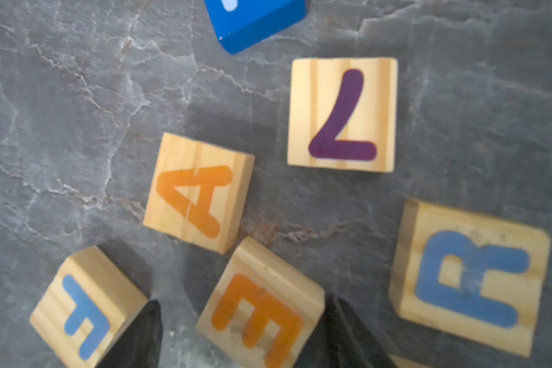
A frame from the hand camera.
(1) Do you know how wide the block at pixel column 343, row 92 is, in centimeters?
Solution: ~2.9cm
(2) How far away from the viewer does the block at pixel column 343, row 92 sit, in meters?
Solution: ~0.085m
